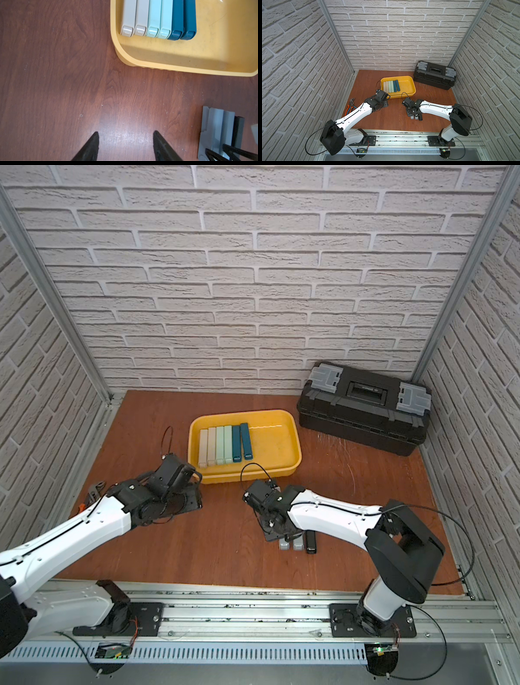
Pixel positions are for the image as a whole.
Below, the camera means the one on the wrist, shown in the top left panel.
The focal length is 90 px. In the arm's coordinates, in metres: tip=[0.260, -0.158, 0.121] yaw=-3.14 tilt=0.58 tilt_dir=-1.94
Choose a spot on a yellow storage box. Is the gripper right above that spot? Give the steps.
Yellow storage box: at (167, 55)
Where the gripper would land: (116, 108)
Gap right in the picture ≈ 0.130 m
Gap up in the picture ≈ 0.121 m
Picture right, in the arm's axes = (cos(yaw), sin(yaw)) = (cos(-3.14), sin(-3.14)) = (-1.000, -0.002)
Picture up, in the arm's axes = (-sin(yaw), cos(yaw)) = (0.002, -1.000)
Move = gap right × picture right + gap up × picture up = 0.130 × (-1.000, -0.002) + 0.121 × (0.002, -1.000) = (-0.130, -0.121) m
Target = tip + move = (0.260, -0.158) + (-0.130, -0.121) = (0.130, -0.279) m
Length of the move = √((-0.130)² + (-0.121)²) = 0.178 m
Lined up (within 0.02 m)? 0.178 ≥ 0.02, so no
